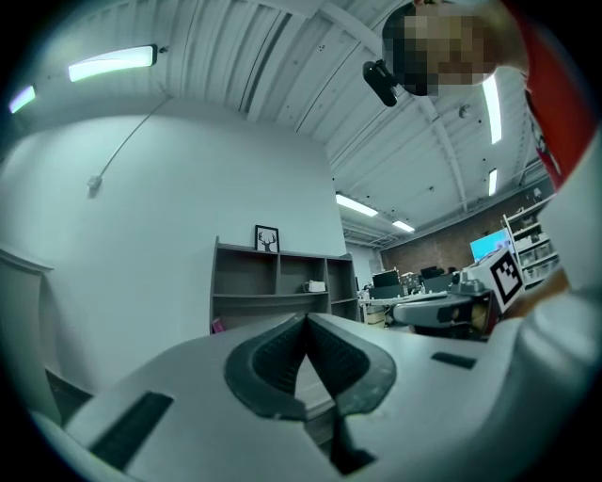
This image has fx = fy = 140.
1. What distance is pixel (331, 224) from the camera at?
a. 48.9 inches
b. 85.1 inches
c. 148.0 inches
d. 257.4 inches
a. 48.9 inches
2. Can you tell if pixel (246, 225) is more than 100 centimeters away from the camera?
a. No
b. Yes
a. No
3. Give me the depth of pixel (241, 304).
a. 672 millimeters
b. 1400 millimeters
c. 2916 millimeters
a. 672 millimeters
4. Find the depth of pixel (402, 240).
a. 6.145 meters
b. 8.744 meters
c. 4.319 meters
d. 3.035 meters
c. 4.319 meters
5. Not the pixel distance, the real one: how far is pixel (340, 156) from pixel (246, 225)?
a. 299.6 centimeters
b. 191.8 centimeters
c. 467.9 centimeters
b. 191.8 centimeters
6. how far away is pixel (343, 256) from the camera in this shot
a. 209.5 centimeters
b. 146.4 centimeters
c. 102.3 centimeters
c. 102.3 centimeters
